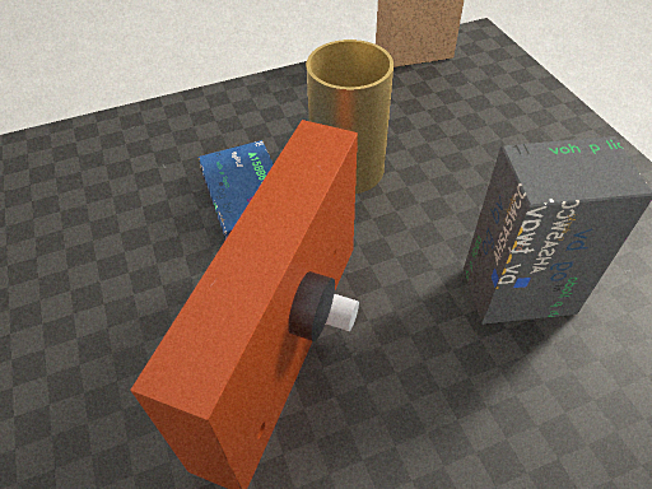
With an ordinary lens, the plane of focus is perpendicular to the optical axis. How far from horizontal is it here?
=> 39 degrees
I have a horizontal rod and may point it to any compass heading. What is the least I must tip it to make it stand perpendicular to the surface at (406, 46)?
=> 0 degrees
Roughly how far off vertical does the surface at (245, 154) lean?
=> 90 degrees
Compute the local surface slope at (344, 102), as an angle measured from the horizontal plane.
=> 90 degrees
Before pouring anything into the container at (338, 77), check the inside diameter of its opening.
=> 4.9 cm
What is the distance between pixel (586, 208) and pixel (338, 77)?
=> 19.2 cm
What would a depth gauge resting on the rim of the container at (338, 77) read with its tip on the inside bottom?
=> 8.6 cm
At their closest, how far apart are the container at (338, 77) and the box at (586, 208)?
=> 9.0 cm
